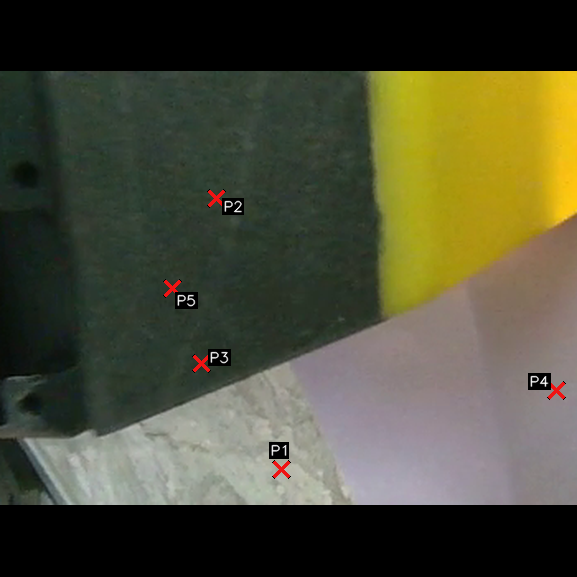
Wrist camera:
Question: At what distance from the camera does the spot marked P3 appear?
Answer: 6.3cm

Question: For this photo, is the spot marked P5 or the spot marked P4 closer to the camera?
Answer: The spot marked P5

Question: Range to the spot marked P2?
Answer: 5.8cm

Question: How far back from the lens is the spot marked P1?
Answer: 15.3cm

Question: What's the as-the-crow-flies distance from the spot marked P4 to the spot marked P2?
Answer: 6.3cm

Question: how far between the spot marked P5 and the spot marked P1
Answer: 10.3cm

